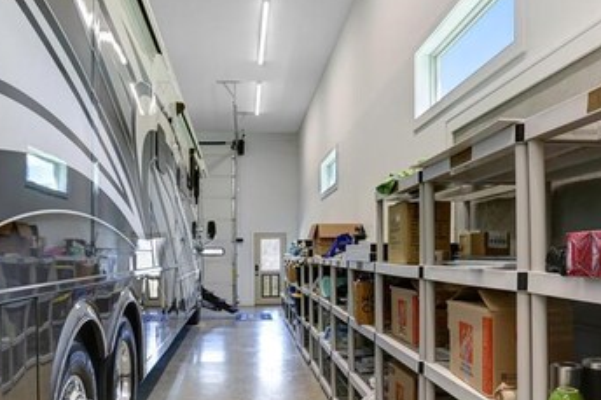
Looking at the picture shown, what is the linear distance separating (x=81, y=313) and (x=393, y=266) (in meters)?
1.43

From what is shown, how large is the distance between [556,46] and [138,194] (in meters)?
2.48

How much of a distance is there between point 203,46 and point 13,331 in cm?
660

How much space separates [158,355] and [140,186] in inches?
56.4

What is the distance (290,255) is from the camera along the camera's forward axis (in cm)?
804

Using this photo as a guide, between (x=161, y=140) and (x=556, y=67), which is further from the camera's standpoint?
(x=161, y=140)

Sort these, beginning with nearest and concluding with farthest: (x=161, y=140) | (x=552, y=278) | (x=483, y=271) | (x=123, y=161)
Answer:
(x=552, y=278) < (x=483, y=271) < (x=123, y=161) < (x=161, y=140)

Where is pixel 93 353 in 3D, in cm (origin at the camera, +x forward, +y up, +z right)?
(240, -77, -103)

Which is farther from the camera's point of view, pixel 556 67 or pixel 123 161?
pixel 123 161

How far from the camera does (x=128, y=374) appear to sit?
3077 millimetres

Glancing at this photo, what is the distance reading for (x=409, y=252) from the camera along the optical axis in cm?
239

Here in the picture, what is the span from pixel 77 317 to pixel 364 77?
4352mm

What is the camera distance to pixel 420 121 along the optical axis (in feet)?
12.2

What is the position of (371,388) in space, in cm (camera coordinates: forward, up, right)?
(289, -112, 41)

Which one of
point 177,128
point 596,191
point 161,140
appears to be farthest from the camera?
point 177,128

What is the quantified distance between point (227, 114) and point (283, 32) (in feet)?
12.9

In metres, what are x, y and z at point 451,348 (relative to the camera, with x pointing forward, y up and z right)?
(1.89, -0.57, 0.57)

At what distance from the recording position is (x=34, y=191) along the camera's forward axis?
5.41ft

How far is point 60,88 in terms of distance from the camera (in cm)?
193

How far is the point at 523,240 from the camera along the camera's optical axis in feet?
4.44

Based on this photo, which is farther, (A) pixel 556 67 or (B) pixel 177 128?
(B) pixel 177 128

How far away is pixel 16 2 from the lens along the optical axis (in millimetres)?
1635

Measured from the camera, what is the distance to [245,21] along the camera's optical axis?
679 centimetres
